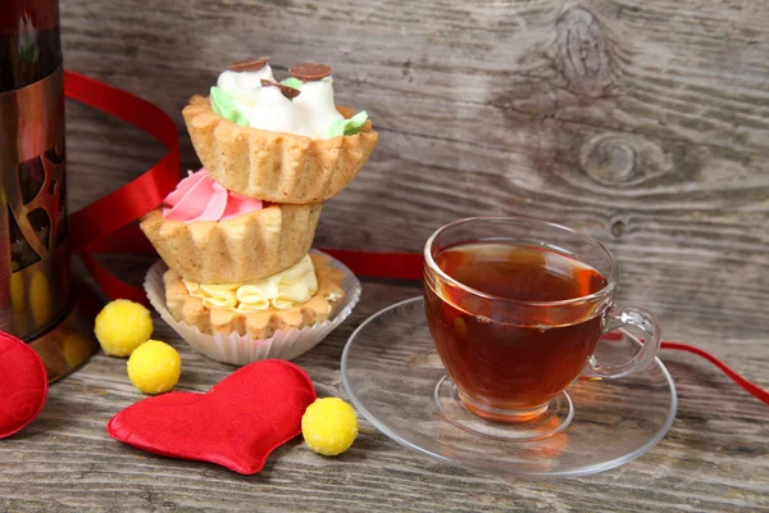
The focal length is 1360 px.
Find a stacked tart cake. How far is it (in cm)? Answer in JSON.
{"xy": [259, 201], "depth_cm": 58.5}
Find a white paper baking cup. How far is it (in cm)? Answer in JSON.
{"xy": [246, 343], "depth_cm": 59.1}
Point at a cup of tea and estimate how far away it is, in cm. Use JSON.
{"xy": [524, 312], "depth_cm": 53.4}
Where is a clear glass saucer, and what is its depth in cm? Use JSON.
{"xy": [424, 428], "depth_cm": 55.7}
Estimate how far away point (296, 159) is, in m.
0.560
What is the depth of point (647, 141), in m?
0.650
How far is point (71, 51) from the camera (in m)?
0.650
